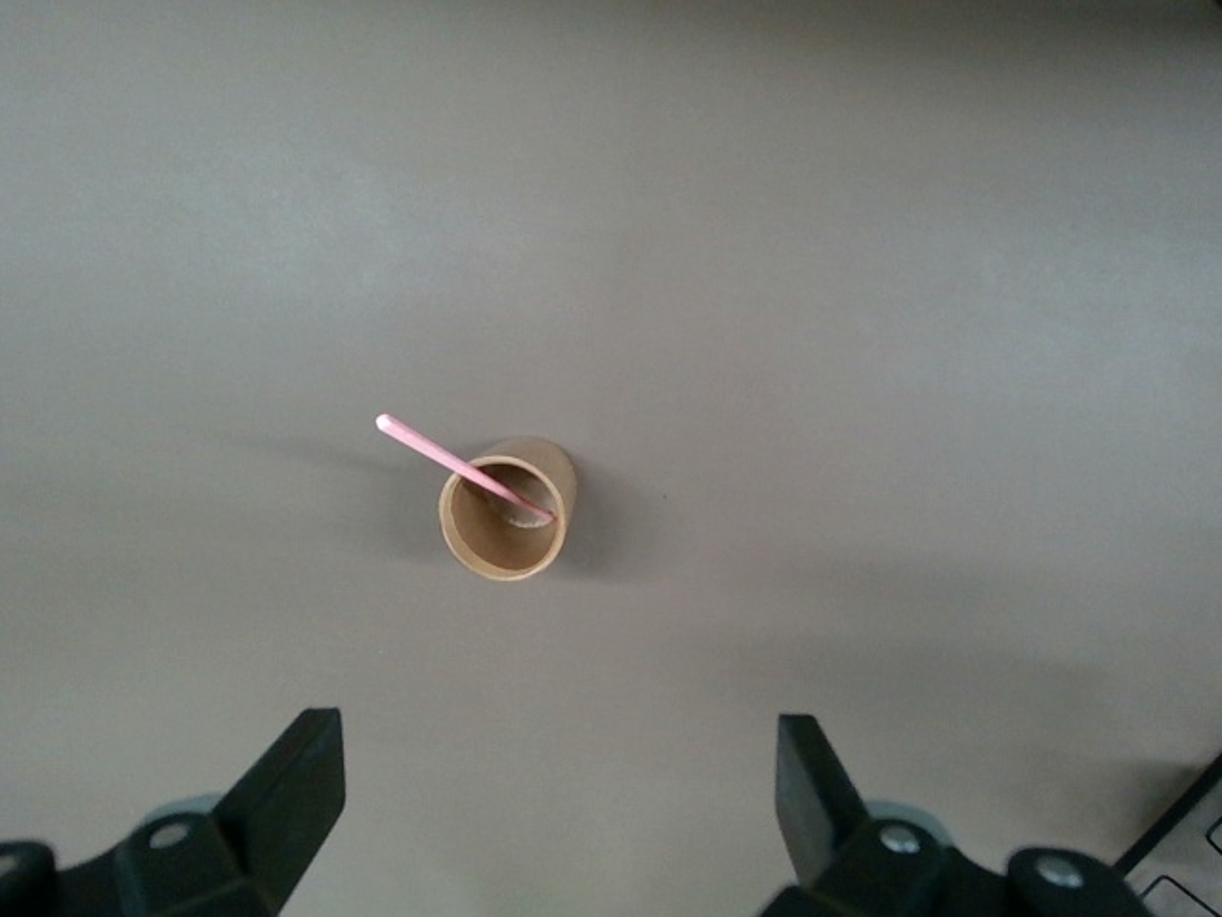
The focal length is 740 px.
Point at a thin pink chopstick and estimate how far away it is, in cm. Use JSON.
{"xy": [388, 425], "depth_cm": 37.3}
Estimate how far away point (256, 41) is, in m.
0.544
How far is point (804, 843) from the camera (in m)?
0.127
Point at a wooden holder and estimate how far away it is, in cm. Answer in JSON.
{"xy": [503, 543], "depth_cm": 54.2}
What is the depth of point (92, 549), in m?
0.608
